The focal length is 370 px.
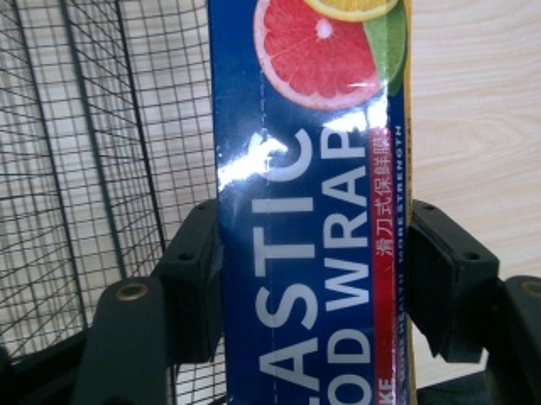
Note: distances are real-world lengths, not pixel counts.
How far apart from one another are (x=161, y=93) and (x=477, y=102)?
11.78 inches

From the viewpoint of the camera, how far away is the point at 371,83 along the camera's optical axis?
3.07 inches

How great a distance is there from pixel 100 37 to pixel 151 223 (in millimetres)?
157

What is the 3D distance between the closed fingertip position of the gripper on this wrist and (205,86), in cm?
23.6

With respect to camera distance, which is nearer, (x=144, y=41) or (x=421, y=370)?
(x=144, y=41)

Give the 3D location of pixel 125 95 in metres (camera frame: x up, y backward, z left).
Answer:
(0.089, -0.305, 0.120)

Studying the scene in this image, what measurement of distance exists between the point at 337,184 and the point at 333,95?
0.063ft

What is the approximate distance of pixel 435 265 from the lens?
0.251ft

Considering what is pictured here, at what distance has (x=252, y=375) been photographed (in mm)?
83

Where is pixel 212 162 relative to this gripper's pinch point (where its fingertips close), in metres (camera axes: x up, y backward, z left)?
(0.042, -0.206, 0.062)

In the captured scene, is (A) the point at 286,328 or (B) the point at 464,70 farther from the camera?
(B) the point at 464,70

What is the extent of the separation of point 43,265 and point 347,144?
322mm

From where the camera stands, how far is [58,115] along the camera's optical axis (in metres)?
0.300

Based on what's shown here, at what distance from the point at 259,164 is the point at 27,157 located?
0.298m

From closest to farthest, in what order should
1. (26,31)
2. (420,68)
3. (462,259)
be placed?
(462,259), (26,31), (420,68)

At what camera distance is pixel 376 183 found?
3.12 inches

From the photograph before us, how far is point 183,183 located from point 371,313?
26.0 centimetres

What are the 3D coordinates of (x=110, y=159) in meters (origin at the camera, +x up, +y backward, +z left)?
(0.036, -0.309, 0.133)

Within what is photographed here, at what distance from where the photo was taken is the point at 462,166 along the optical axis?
0.360m

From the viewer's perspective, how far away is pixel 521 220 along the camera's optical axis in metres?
0.378

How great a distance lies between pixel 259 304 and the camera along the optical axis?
82mm

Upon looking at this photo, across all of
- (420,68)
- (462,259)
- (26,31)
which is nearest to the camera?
(462,259)

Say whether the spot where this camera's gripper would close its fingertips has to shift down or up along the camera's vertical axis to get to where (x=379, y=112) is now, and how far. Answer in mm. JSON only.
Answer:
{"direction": "up", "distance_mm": 27}

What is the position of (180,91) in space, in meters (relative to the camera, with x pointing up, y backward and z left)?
(0.093, -0.311, 0.076)

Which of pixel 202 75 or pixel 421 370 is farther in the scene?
pixel 421 370

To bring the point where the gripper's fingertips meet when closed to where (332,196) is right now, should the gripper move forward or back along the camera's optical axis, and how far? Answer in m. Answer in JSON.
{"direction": "back", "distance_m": 0.033}

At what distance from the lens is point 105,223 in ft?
1.028
